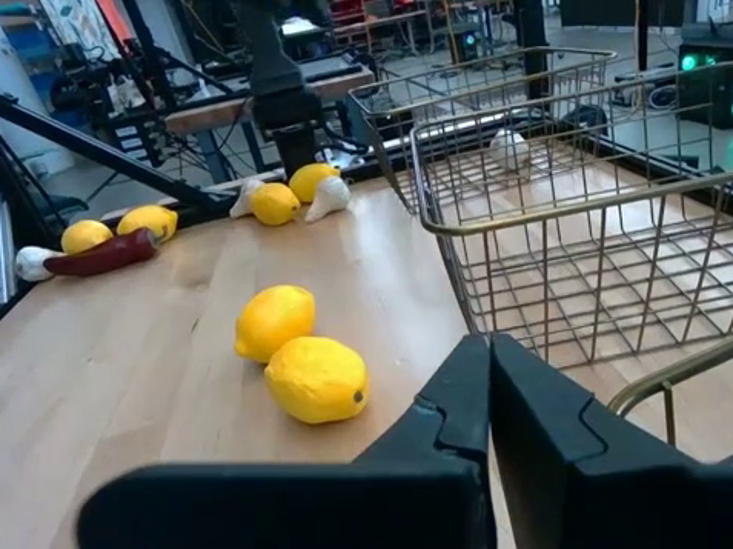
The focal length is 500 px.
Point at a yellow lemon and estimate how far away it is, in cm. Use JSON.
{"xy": [317, 375], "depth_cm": 28.7}
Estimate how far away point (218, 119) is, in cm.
193.4
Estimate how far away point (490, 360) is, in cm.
9.1
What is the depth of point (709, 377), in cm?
27.0
